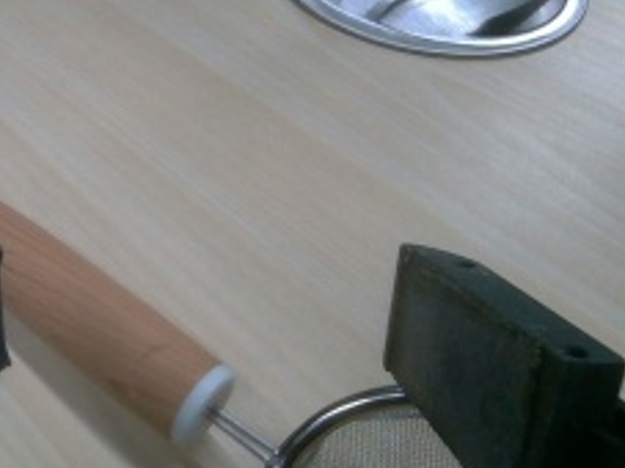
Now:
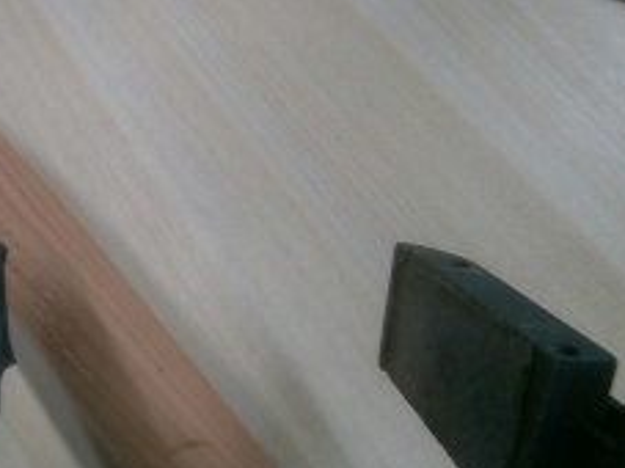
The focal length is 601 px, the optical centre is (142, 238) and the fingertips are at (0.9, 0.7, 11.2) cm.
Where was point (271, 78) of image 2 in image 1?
[176, 134]
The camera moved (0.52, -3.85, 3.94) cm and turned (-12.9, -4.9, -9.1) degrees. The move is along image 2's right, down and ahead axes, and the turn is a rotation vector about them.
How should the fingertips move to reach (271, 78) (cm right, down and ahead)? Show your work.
Same point in image 1: (176, 134)
Lens distortion: small
With the camera's turn undone = (176, 134) rotated by (12.9, 4.9, 9.1) degrees = (261, -3)
Shift in y = -3 - 78 = -81 px
Pixels from centre = -3 - 238 = -241 px
Depth = (focal length · move down - pixels from centre · move ahead) / shift = (601 · (-3.85) - (-241) · 3.94) / (-81) = (-2313.85 - (-949.54)) / (-81) = -1364.31 / (-81) = 16.8 cm
Right of the camera = (x - centre x) · depth / focal length = (271 - 142) · 16.8 / 601 = 3.6 cm
Down from the camera = (y - centre y) · depth / focal length = (78 - 238) · 16.8 / 601 = -4.5 cm
From the fingertips = (right, down, depth) - fingertips = (3.6, -4.5, 16.8) - (0.9, 0.7, 11.2) = (2.7, -5.2, 5.6) cm
Between the fingers? no
